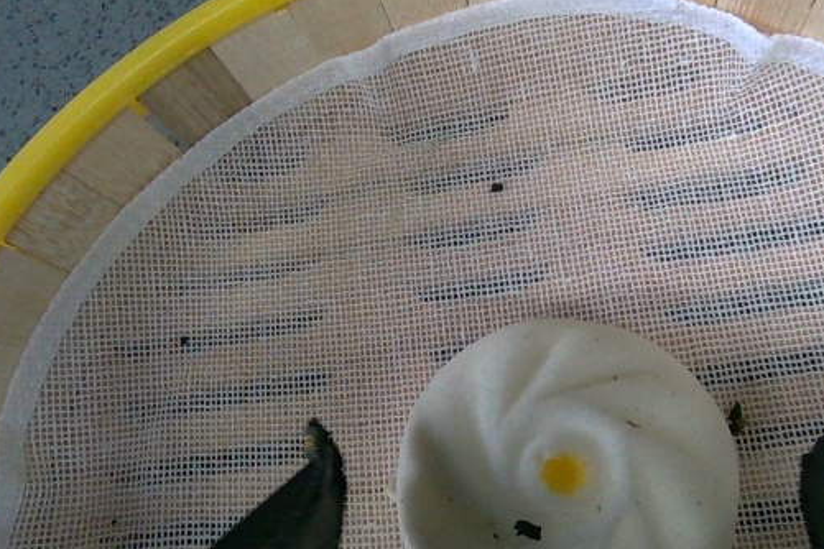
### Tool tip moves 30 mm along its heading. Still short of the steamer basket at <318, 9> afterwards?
yes

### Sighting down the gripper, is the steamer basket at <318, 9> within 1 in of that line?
no

